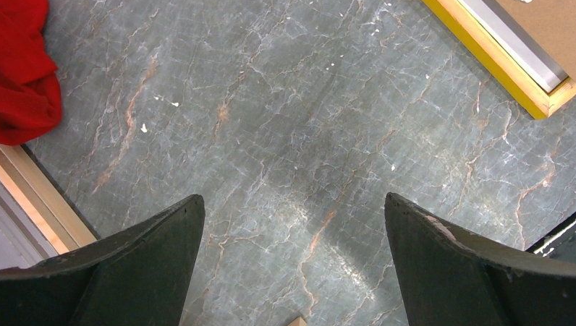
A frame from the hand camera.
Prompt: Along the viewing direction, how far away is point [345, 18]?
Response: about 34.2 cm

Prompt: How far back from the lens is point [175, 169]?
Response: about 36.6 cm

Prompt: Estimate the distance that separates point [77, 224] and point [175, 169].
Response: about 13.2 cm

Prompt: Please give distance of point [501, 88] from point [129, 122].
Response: about 42.0 cm

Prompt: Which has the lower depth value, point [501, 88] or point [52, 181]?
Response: point [501, 88]

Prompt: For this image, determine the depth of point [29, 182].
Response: about 36.3 cm

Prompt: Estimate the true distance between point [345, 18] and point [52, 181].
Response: about 39.5 cm

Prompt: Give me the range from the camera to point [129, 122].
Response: about 37.0 cm

